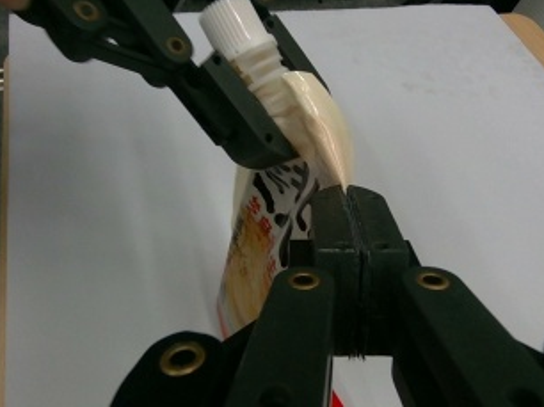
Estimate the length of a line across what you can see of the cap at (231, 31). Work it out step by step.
Actual size ≈ 1.6 cm
Endpoints: (211, 45), (256, 16)
Size in the image = √((256 - 211)² + (45 - 16)²) = 54 px
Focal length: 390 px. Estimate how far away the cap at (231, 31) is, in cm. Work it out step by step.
Distance = focal length · actual size / size in the image = 390 · 1.6 / 54 = 11.6 cm
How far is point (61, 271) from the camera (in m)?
0.218
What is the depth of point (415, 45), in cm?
39.9
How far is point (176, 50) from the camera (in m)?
0.108
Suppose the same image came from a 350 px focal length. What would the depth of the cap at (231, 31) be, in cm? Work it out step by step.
Distance = focal length · actual size / size in the image = 350 · 1.6 / 54 = 10.4 cm
